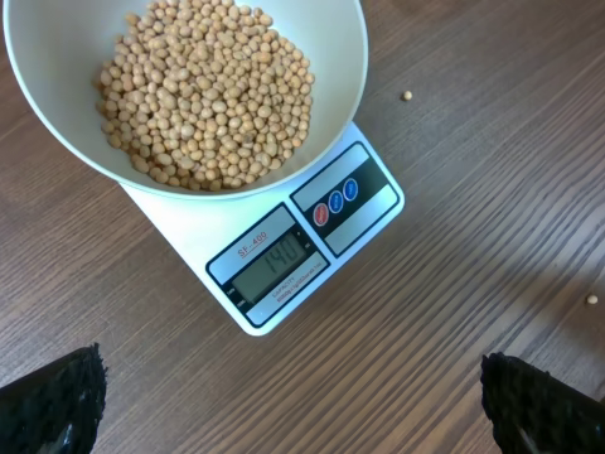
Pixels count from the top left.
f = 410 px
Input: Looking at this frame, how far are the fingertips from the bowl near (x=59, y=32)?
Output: ~21.2 cm
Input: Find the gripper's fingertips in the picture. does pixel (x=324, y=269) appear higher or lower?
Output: higher
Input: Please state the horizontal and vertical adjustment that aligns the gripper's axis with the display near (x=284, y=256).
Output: left by 1.3 cm, down by 6.7 cm
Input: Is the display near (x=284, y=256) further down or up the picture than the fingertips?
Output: up
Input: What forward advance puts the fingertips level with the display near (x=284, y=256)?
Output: ~16.9 cm
